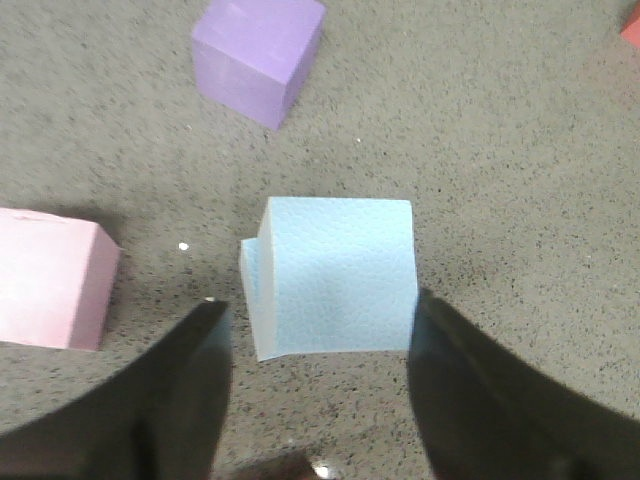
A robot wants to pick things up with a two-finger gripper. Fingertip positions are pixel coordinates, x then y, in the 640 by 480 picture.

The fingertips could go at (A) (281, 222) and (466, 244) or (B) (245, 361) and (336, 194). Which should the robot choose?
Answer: B

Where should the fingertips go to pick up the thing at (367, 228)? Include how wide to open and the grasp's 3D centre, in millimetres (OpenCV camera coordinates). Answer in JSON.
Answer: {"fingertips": [[229, 277], [426, 285]], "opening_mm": 89, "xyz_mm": [5, 28, 216]}

